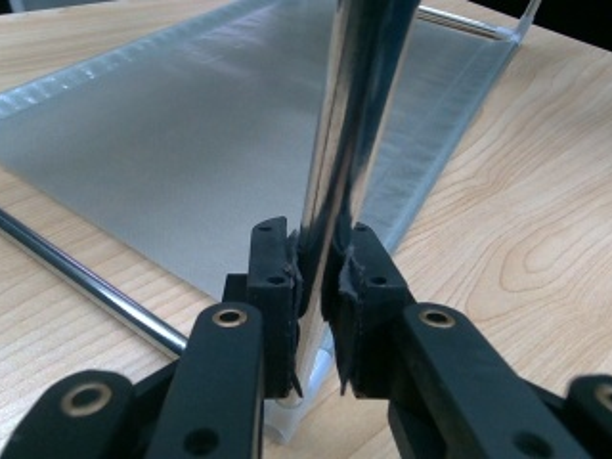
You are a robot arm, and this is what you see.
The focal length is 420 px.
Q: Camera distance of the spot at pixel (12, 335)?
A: Its depth is about 15 centimetres.
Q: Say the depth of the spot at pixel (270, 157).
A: Estimated at 26 centimetres.
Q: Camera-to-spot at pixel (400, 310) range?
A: Depth: 8 centimetres.
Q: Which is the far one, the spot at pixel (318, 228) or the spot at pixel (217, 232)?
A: Farther: the spot at pixel (217, 232)
